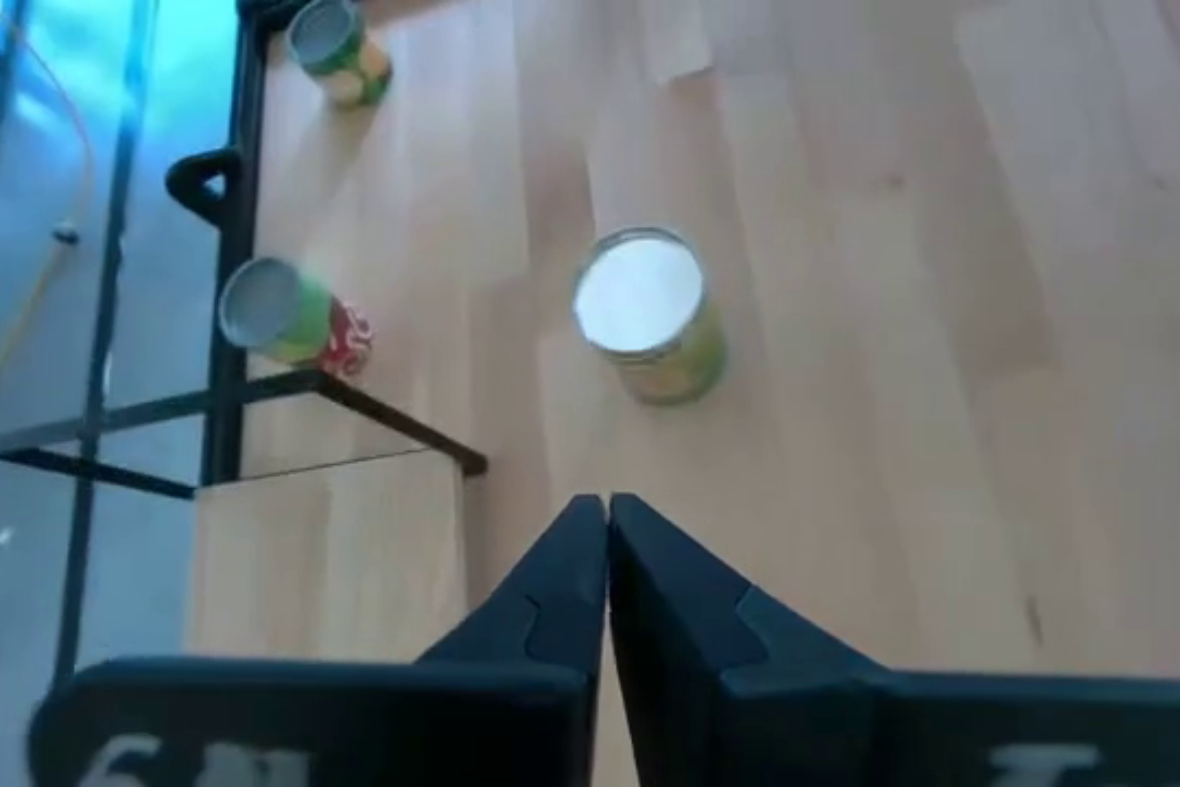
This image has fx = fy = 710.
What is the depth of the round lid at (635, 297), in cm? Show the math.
Physical size ≈ 6.5 cm
Opposite edges: (599, 346), (678, 241)
Apparent size = √((678 − 599)² + (346 − 241)²) = 131 px
Depth = focal length × physical size ÷ apparent size = 710 × 6.5 ÷ 131 = 35.2 cm
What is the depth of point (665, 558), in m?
0.081
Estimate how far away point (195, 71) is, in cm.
216.0
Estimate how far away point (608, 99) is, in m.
0.507
